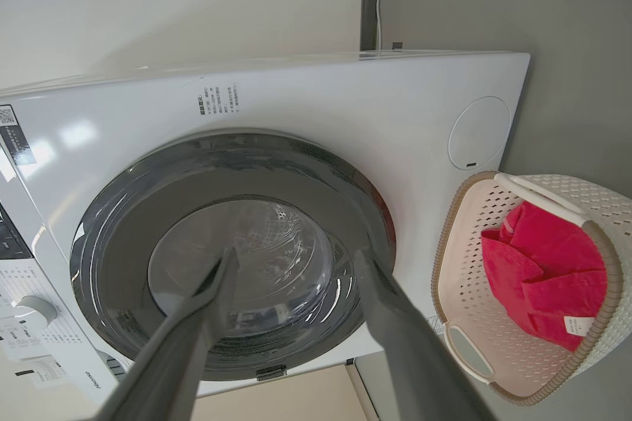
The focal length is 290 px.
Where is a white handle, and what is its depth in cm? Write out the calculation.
Pixel: (520, 187)
Edge pixels: (497, 174), (587, 221)
Apparent size = √((587 - 497)² + (221 - 174)²) = 102 px
Actual size ≈ 11.2 cm
Depth = focal length × actual size / apparent size = 290 × 11.2 / 102 = 31.8 cm
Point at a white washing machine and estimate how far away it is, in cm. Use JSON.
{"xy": [297, 158], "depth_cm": 39.3}
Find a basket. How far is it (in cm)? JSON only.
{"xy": [530, 365], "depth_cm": 45.4}
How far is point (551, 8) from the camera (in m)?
0.386
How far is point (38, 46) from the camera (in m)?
0.743
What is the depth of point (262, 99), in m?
0.377
